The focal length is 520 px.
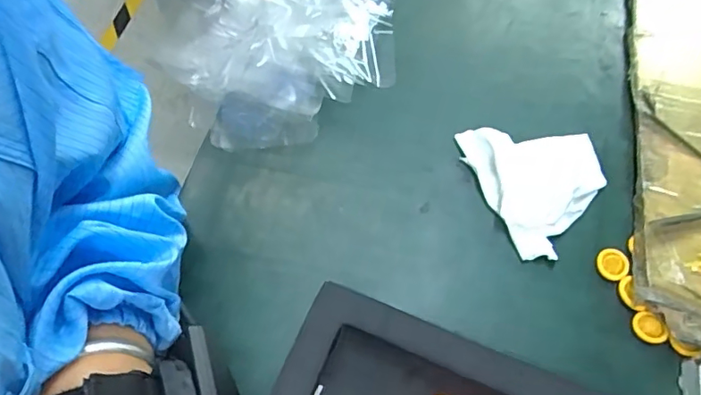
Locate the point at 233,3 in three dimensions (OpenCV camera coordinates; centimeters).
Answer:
(-9.3, -15.4, 41.4)

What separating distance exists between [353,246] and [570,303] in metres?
0.142

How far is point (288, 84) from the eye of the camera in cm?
38.3

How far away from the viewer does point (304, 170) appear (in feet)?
1.200

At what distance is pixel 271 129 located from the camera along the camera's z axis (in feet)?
1.233

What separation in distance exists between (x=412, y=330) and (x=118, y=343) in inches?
6.07

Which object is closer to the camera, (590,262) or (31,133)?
(31,133)

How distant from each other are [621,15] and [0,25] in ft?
1.469

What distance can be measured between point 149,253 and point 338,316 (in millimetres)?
107

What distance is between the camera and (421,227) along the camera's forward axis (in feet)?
1.148

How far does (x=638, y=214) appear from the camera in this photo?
35.3cm

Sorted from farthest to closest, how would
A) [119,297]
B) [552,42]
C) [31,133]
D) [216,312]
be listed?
1. [552,42]
2. [216,312]
3. [119,297]
4. [31,133]

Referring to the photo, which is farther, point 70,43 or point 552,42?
point 552,42

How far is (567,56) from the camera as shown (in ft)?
1.398

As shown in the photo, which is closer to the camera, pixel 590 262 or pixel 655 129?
pixel 590 262

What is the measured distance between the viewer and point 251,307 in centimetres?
33.1

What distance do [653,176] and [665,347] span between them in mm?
118

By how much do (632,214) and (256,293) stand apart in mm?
260

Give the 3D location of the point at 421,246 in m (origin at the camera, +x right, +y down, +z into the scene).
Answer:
(0.046, 0.032, 0.342)

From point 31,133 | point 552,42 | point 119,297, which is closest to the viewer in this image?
point 31,133

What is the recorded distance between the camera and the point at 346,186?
0.364 m

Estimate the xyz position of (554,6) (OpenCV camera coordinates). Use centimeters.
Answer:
(17.8, -16.6, 45.1)

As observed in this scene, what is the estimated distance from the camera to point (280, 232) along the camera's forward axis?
0.350 meters
